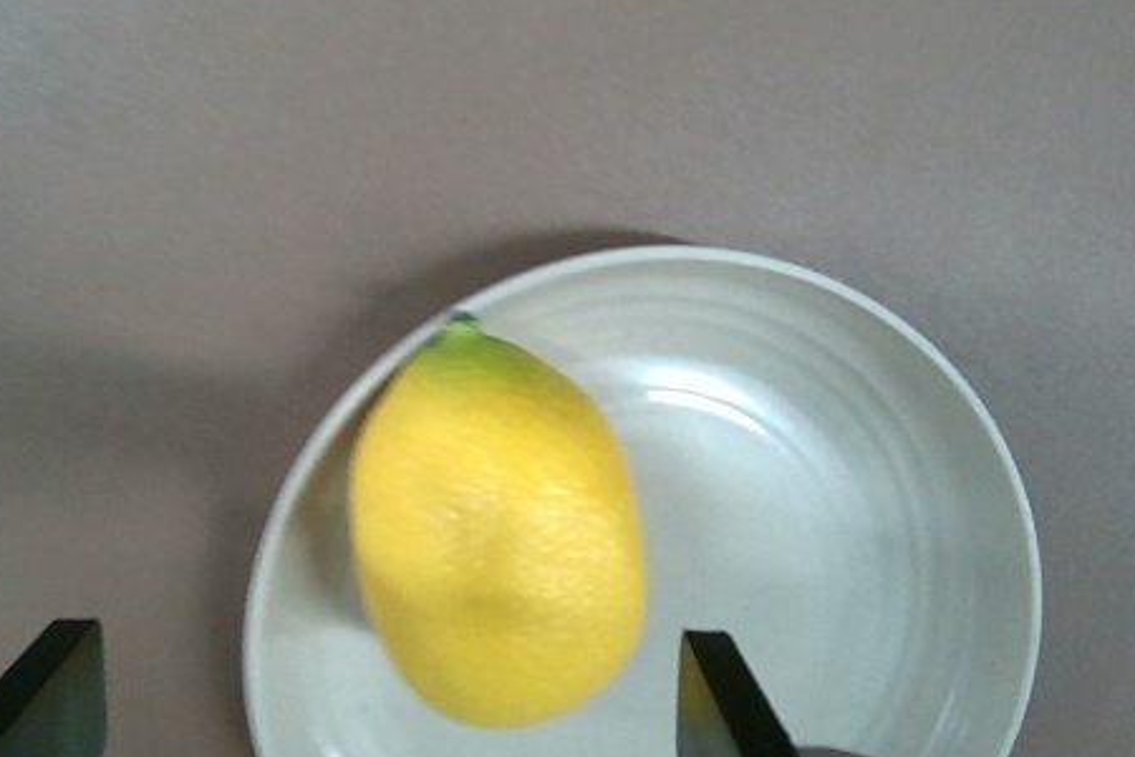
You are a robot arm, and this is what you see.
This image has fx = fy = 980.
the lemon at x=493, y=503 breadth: 57 millimeters
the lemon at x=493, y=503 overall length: 86 millimeters
